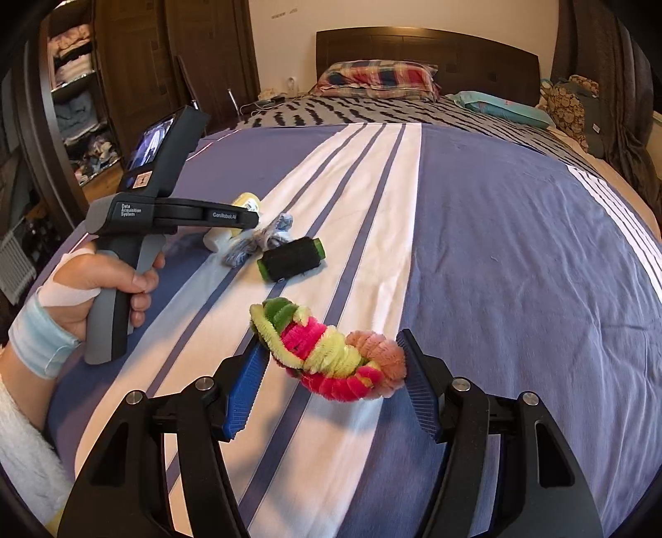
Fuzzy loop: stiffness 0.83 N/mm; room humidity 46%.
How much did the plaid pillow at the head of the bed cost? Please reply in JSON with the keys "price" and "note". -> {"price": null, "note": "The photo doesn't show what the pillow cost, so I can't tell."}
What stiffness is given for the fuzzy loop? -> 0.83 N/mm
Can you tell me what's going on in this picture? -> A black two-jawed gripper is around a colourful fuzzy loop above a striped bed, while a hand at the left holds a device with a screen.
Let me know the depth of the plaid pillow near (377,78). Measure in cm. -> Its depth is about 101.4 centimeters.
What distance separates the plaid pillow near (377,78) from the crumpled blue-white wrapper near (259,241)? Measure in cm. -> I'd say 128.0 centimeters.
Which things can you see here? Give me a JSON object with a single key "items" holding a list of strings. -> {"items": ["bed", "striped bedsheet", "headboard", "pillows", "colourful fuzzy loop", "black spool with green ends", "crumpled blue and white item", "yellow and white container", "black gripper jaws", "handheld device with a screen", "hand", "wardrobe", "folded clothes", "curtain"]}
